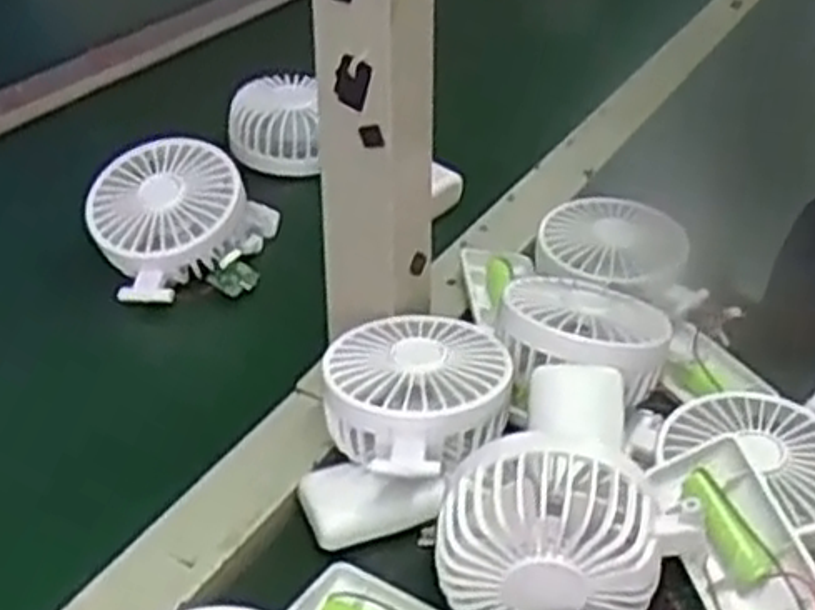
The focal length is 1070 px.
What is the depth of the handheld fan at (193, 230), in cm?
65.0
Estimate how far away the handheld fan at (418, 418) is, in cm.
50.2
